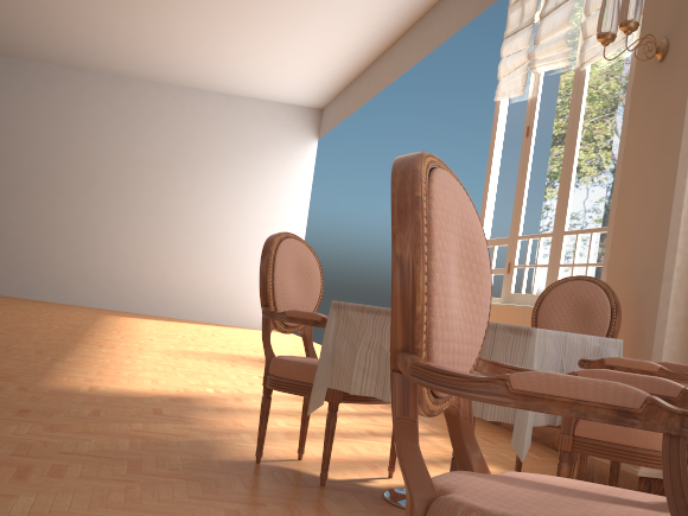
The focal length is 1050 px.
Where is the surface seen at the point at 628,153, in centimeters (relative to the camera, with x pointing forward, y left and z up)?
(486, -129, 47)

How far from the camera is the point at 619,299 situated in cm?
471

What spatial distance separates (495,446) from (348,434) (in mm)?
903

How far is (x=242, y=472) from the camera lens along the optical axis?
386 cm

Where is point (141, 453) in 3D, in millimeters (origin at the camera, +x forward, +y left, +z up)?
(3962, 771, -746)

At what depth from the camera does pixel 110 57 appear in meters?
16.6

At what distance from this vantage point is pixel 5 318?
448 inches

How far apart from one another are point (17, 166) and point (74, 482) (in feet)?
50.4

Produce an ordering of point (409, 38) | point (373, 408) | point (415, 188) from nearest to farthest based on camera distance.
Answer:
point (415, 188) < point (373, 408) < point (409, 38)

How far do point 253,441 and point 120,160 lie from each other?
46.0 feet

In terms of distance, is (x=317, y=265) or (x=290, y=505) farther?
(x=317, y=265)

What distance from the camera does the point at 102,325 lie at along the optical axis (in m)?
12.6

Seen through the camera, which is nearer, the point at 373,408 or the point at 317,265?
the point at 317,265

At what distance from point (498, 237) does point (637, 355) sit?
3618 mm

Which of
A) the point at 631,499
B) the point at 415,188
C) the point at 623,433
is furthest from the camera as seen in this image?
the point at 623,433

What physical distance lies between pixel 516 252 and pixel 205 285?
11.3 metres

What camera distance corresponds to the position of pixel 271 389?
4117 mm

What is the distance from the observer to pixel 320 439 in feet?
16.7

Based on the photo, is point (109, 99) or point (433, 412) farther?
point (109, 99)

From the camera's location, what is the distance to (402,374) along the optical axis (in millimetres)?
1528

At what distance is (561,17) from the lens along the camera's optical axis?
7194mm

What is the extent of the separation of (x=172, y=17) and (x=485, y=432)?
28.8 feet

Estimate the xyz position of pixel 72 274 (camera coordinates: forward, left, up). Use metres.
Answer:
(17.86, 4.64, -0.28)
